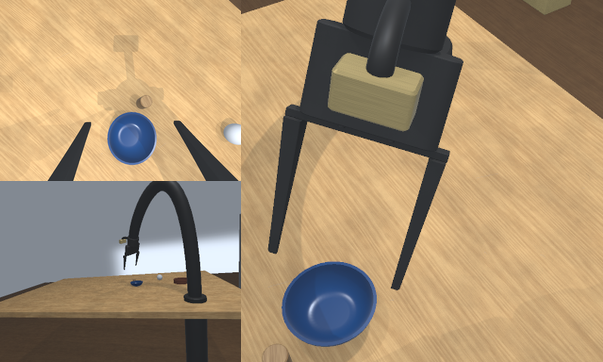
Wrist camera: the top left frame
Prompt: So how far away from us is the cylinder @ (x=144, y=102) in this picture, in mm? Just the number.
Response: 263

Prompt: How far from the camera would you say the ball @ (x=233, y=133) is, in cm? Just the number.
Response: 27.8

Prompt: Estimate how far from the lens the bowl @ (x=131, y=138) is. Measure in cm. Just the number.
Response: 27.3

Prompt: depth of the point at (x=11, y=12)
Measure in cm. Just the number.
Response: 29.2

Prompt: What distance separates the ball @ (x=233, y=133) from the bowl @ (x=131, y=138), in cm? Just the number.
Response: 18.8

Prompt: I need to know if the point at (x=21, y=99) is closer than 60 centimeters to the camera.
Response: Yes

